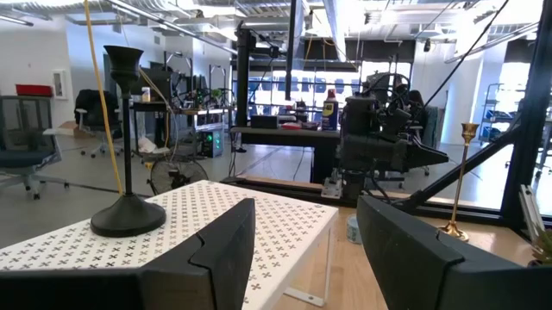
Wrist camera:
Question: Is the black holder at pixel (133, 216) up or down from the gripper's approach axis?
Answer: down

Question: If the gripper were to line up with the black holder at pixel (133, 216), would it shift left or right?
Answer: left

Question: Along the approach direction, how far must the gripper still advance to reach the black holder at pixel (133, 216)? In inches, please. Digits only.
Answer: 5.1

